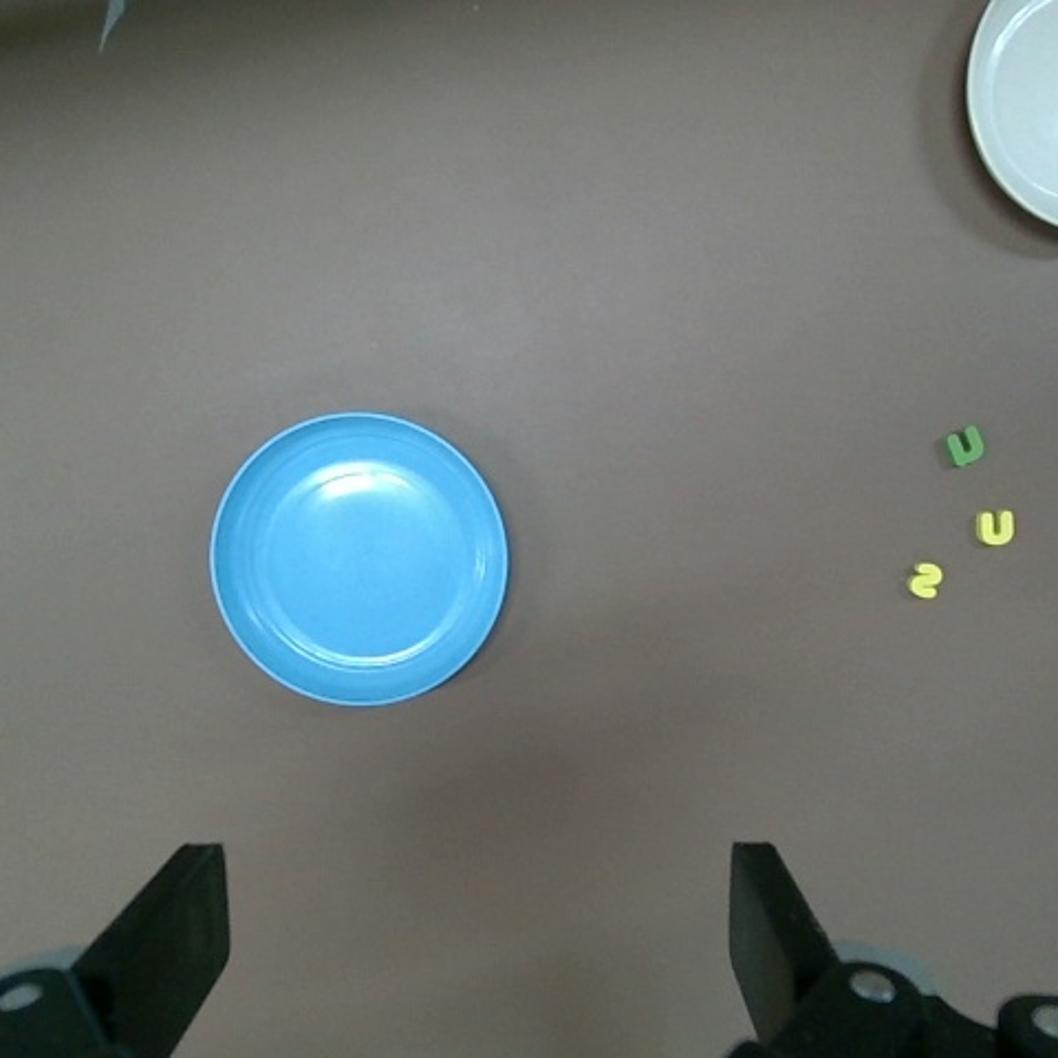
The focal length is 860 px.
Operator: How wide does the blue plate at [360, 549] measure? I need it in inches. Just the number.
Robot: 7.7
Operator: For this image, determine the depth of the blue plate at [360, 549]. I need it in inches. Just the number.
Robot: 23.2
